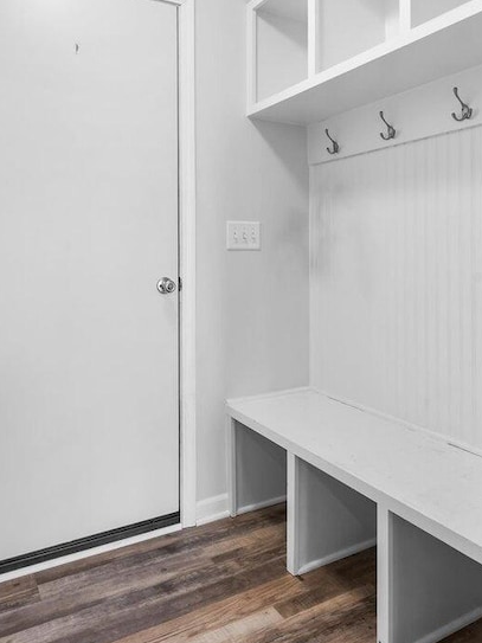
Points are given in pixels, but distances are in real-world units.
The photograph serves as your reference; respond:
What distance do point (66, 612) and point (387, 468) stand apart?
110 cm

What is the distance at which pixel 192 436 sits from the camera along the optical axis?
2233 mm

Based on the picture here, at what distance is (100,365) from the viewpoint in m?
2.01

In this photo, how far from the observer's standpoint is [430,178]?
1928 mm

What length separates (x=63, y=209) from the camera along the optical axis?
1.89 meters

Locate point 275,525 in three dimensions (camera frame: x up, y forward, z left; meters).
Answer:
(-0.84, 2.28, -0.14)

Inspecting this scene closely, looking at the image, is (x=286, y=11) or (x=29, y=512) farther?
(x=286, y=11)

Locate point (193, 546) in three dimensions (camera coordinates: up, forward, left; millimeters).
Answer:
(-860, 2095, 186)

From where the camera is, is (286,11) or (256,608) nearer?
(256,608)

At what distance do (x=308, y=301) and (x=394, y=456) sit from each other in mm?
937

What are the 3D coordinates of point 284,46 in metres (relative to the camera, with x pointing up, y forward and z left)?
(1.21, 2.36, -0.19)

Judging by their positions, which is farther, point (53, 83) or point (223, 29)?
point (223, 29)

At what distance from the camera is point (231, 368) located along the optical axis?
7.65 feet

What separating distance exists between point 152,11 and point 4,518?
195cm

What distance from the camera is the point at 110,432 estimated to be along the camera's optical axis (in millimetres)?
2050

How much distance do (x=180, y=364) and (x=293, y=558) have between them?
2.69ft

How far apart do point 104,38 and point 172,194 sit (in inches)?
24.2

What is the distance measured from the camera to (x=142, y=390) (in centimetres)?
212

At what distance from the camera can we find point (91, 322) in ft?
6.49

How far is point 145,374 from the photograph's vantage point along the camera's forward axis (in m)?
2.12

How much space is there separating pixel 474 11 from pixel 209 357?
1.47 metres
